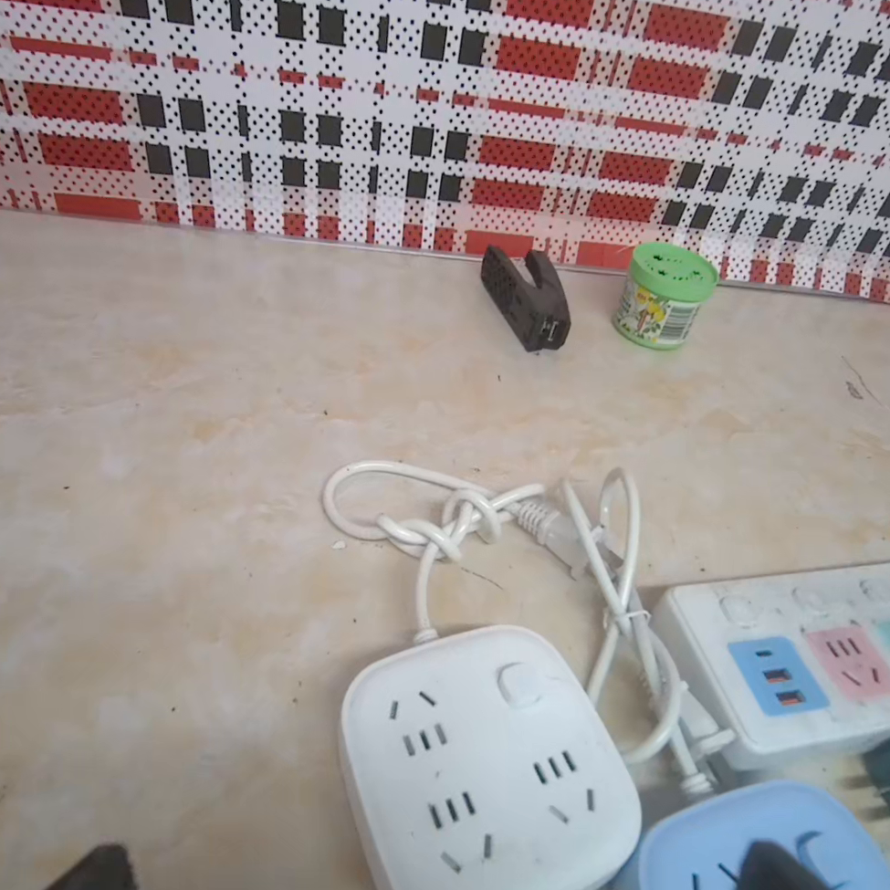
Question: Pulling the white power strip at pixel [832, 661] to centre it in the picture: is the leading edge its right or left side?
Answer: left

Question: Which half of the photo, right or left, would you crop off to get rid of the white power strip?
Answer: right

